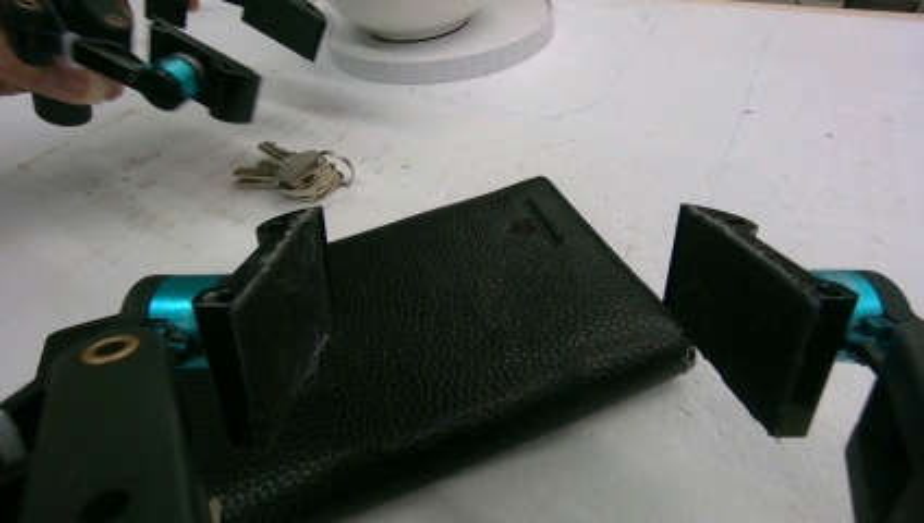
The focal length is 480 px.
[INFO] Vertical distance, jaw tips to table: 0.045 m
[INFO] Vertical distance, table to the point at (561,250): 0.016 m
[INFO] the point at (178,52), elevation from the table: 0.072 m
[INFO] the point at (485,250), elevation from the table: 0.016 m
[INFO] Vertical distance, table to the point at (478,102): 0.000 m
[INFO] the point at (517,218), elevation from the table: 0.017 m
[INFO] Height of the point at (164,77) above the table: 0.067 m
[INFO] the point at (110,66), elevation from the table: 0.074 m
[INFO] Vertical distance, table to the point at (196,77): 0.064 m
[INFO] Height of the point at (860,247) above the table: 0.000 m
